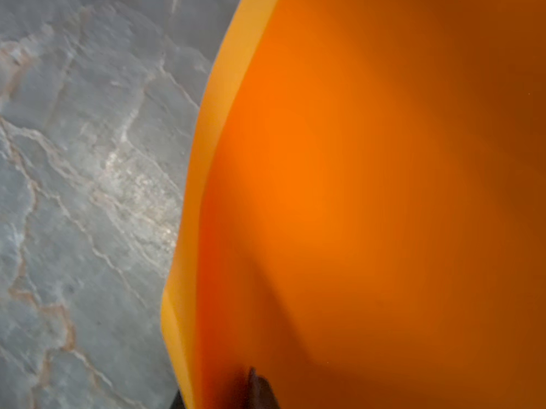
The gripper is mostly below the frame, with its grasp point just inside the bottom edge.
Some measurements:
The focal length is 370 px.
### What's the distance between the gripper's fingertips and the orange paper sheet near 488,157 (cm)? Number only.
8.4

